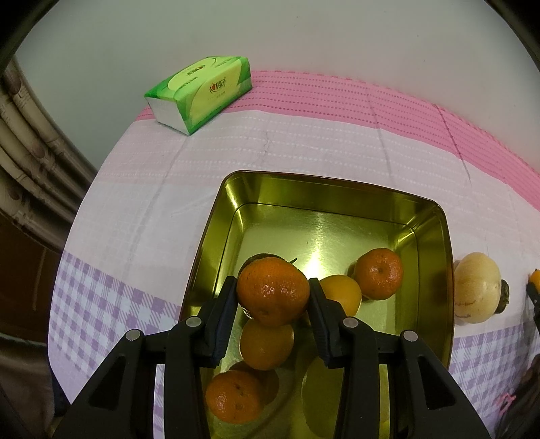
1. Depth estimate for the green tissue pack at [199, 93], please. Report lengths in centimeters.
20.0
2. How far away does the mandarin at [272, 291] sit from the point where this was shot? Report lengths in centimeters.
9.2
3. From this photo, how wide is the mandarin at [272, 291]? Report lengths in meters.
0.037
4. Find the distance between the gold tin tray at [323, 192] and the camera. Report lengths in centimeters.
14.7
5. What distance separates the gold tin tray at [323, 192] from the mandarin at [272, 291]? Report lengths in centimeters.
8.7
